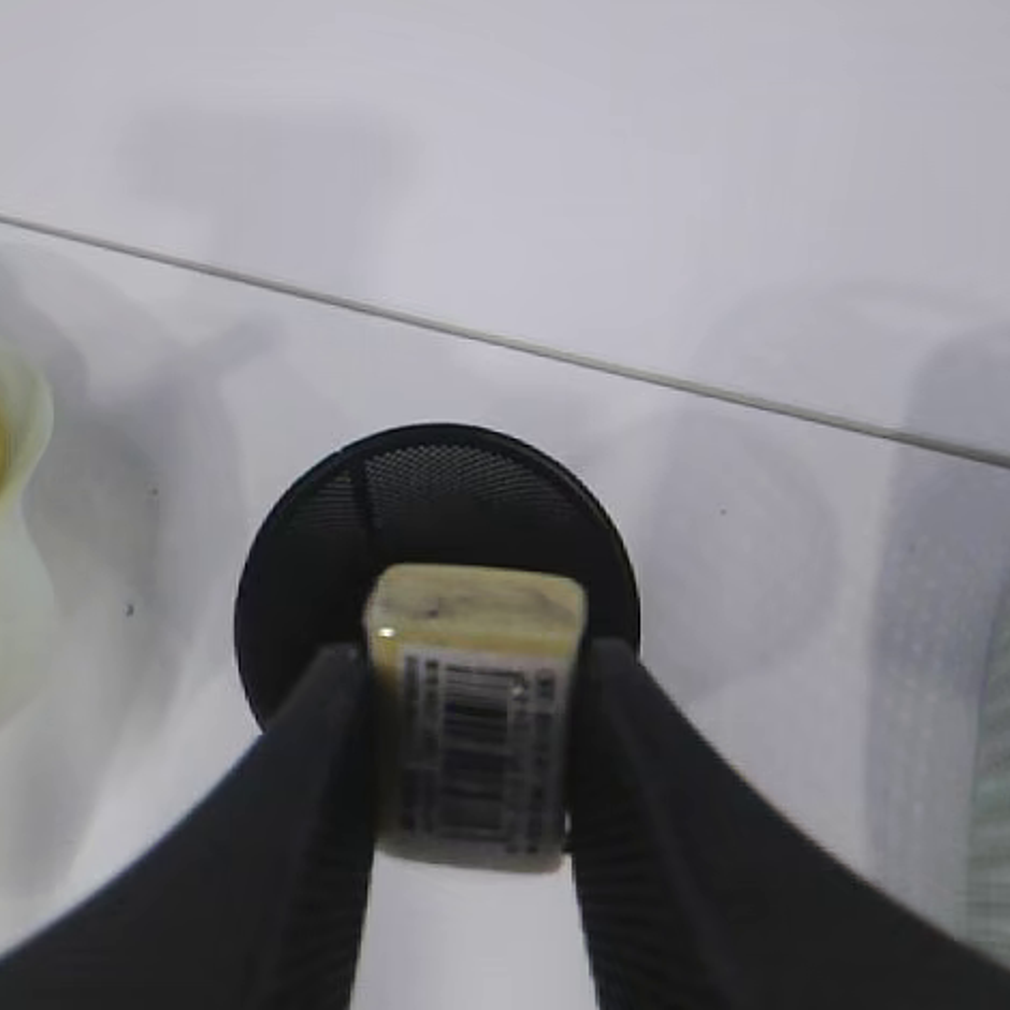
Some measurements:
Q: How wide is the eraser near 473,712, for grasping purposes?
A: The eraser near 473,712: about 1.9 cm.
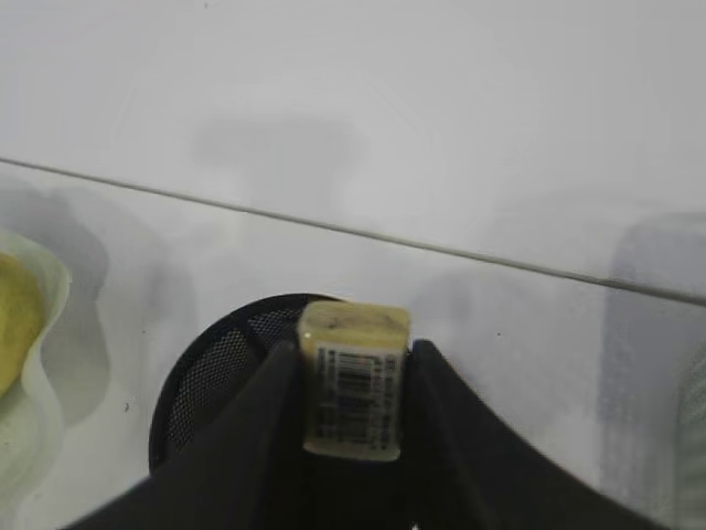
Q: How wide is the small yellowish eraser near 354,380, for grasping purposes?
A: The small yellowish eraser near 354,380: about 1.9 cm.
